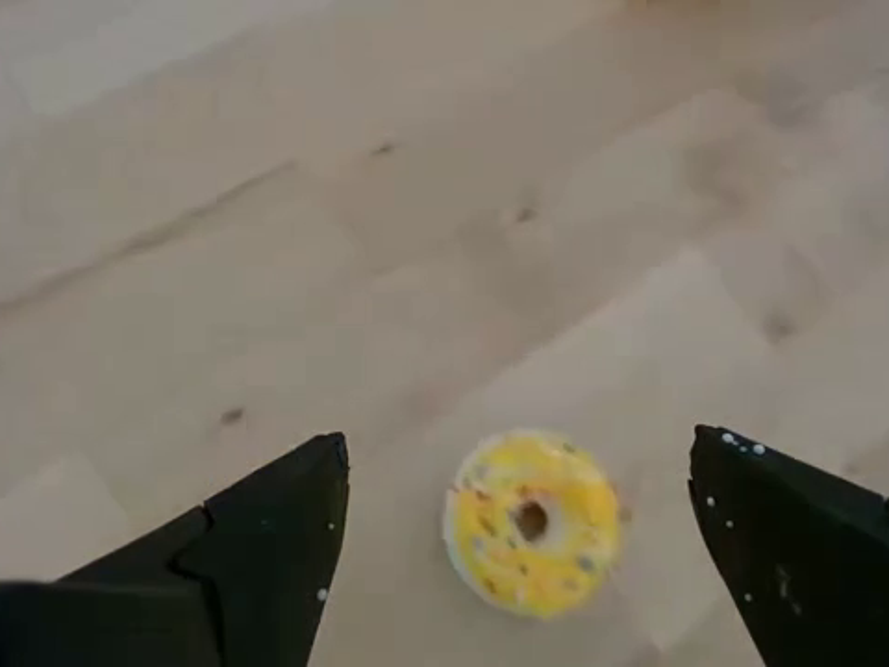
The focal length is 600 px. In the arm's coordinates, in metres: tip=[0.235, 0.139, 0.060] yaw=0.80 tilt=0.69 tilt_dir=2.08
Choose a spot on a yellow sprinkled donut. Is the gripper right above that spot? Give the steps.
Yellow sprinkled donut: at (530, 499)
Where the gripper would land: (438, 476)
Offset right in the image ≈ 0.024 m
Offset up in the image ≈ -0.006 m
Image right, in the arm's axes = (cos(yaw), sin(yaw)) = (cos(0.80), sin(0.80)) = (0.697, 0.717)
Image up, in the arm's axes = (-sin(yaw), cos(yaw)) = (-0.717, 0.697)
Move = offset right × image right + offset up × image up = 0.024 × (0.697, 0.717) + (-0.006) × (-0.717, 0.697) = (0.021, 0.013) m
Goal = tip + move = (0.235, 0.139) + (0.021, 0.013) = (0.256, 0.152) m
Distance to move = √(0.021² + 0.013²) = 0.025 m
Lined up (within 0.02 m)? 0.025 ≥ 0.02, so no
